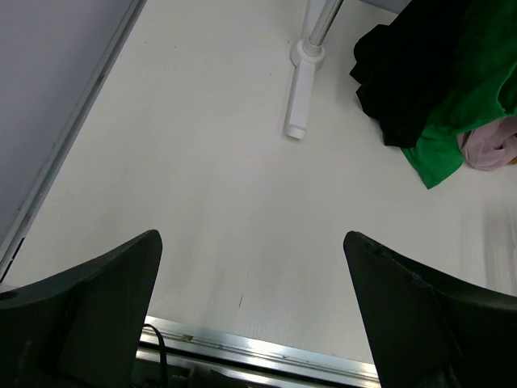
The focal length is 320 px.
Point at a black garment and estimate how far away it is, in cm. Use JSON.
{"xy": [401, 70], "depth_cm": 50.7}
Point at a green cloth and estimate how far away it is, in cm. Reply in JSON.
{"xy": [481, 96], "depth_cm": 44.8}
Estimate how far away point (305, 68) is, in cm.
55.3
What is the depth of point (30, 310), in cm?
6.2
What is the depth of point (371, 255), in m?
0.12
